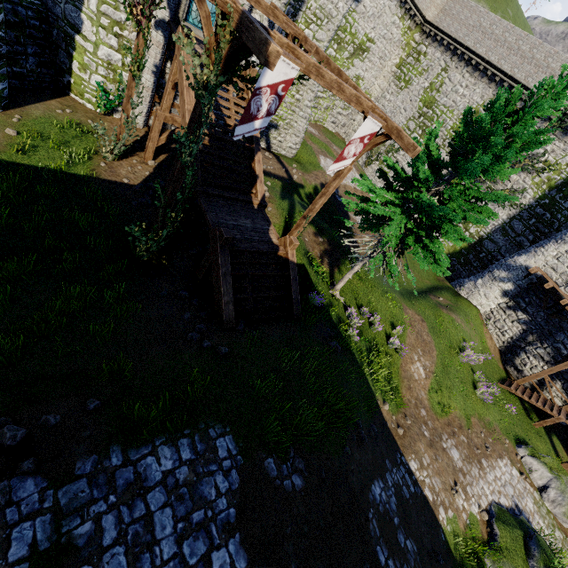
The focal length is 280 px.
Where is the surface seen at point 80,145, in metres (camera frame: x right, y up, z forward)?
(-8.66, 5.87, 12.07)

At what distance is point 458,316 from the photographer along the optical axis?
2039 centimetres

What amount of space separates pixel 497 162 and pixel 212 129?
10.1m

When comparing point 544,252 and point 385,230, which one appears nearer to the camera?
point 385,230

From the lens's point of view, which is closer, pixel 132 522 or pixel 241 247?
pixel 132 522

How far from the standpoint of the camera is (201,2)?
205 inches

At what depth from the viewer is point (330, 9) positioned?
1764 centimetres

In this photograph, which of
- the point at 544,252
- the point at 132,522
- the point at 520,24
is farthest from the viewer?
the point at 520,24

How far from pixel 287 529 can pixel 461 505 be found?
1025 centimetres

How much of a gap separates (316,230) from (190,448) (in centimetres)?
1404

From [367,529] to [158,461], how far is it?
541cm

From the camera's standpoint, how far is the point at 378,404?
11.1 metres

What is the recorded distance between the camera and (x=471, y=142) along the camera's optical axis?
9.17m

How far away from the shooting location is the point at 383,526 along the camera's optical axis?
24.0 feet

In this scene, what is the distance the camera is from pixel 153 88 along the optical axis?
45.2 feet

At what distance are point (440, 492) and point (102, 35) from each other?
75.6ft

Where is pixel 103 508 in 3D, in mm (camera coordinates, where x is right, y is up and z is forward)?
(-2492, -3104, 3918)

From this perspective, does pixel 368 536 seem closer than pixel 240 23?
No

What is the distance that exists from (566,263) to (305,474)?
2453 cm

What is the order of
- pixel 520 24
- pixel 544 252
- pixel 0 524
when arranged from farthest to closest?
pixel 520 24, pixel 544 252, pixel 0 524

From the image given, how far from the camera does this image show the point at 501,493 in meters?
13.4

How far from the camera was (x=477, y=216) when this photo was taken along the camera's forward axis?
9898 millimetres

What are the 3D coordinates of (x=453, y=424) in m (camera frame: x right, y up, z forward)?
(8.70, -7.20, 14.54)
